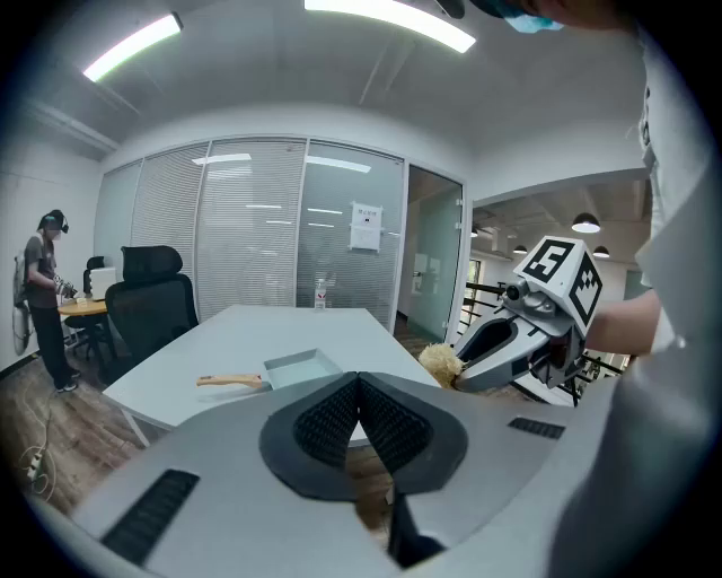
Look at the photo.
What distance separates the pan at (299, 369) from the camera?
(1) 0.96 m (2) 0.45 m (3) 2.08 m (4) 0.21 m
(2)

I'd like the distance from the camera to pixel (406, 334).
(1) 3.62 m (2) 2.34 m
(2)

Looking at this photo, what's the depth of pixel (219, 219)?
(1) 1.19 m (2) 2.07 m (3) 3.62 m
(1)

So is pixel (329, 220) further from the camera than 1.1 m, would you say?
(1) Yes (2) No
(1)

What distance is pixel (332, 305) from the camera at?
(1) 4.28 m (2) 7.11 m (3) 2.58 m (4) 1.55 m
(4)

Is pixel (314, 326) in front of pixel (398, 327), as seen from the camera?
(1) Yes (2) No
(1)

Quick one: depth of pixel (267, 385)?
(1) 0.34 m (2) 0.11 m (3) 0.19 m
(1)

